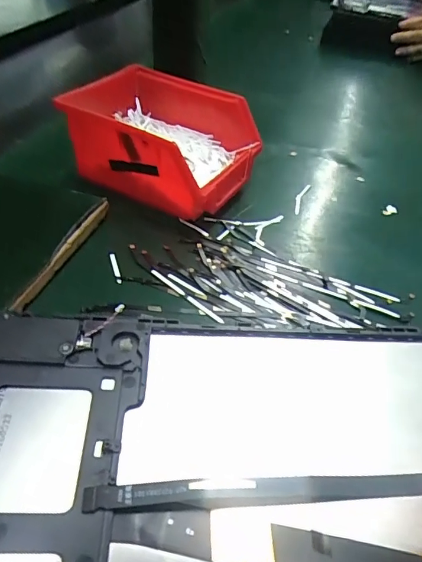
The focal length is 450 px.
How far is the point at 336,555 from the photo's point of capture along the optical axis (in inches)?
5.12

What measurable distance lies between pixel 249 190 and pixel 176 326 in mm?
250

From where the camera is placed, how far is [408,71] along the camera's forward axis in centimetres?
67.6

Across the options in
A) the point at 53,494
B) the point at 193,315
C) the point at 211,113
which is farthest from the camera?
the point at 211,113

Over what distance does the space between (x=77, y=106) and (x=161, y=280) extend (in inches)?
5.95

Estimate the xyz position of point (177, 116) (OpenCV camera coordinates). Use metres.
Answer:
(-0.031, -0.151, 0.412)

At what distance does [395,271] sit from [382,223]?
2.62 inches

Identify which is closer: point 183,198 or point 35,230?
point 183,198

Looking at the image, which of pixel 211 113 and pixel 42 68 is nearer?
pixel 211 113

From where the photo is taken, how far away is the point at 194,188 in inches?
13.08

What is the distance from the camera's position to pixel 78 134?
1.195 ft

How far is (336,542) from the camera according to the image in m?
0.13

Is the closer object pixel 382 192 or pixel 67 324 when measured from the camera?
pixel 67 324

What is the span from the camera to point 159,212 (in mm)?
372

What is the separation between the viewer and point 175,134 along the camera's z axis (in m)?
0.40

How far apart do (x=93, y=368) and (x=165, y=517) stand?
0.06m

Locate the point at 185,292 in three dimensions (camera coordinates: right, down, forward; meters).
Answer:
(-0.018, 0.008, 0.311)

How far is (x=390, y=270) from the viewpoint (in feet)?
1.12

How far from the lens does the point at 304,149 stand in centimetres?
47.6

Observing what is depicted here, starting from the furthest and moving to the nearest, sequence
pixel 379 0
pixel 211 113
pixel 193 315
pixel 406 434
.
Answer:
pixel 379 0 → pixel 211 113 → pixel 193 315 → pixel 406 434

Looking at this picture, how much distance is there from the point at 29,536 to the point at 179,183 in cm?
25.9

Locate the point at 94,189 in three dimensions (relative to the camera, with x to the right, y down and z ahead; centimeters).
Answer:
(-10.3, -8.1, 39.7)

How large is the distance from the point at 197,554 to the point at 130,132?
28.1 centimetres
